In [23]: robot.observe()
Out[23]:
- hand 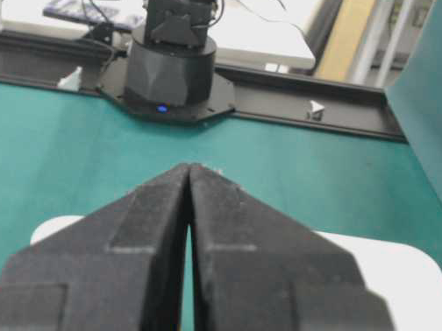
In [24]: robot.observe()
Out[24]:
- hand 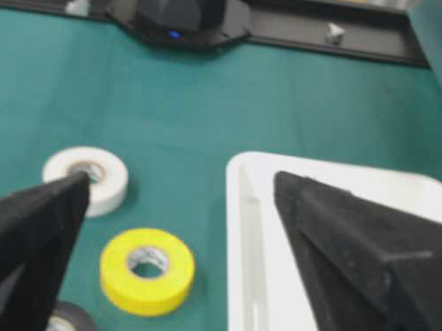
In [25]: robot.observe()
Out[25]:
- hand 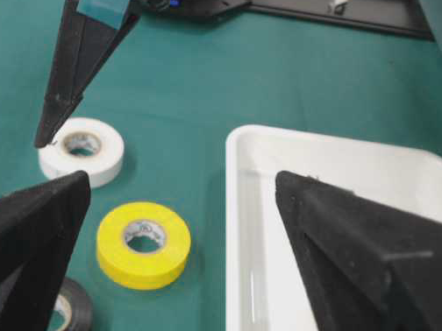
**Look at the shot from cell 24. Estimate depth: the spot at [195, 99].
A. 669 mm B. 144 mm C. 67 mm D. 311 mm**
A. 669 mm

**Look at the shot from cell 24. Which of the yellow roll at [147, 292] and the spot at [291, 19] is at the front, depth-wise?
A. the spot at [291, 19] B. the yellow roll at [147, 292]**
B. the yellow roll at [147, 292]

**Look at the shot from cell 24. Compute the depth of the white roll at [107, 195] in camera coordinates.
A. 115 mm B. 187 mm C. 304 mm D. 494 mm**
D. 494 mm

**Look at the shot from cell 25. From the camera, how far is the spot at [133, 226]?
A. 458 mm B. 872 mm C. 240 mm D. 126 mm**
A. 458 mm

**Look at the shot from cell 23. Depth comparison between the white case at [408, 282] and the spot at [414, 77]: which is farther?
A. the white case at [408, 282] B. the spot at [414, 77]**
B. the spot at [414, 77]

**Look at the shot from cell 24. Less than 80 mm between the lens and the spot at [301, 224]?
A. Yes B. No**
B. No

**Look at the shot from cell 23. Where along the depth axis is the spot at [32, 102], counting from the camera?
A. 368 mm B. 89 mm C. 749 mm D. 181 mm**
C. 749 mm

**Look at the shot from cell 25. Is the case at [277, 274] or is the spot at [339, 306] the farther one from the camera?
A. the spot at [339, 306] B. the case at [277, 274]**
B. the case at [277, 274]

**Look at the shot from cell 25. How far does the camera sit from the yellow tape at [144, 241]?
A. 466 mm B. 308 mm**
A. 466 mm

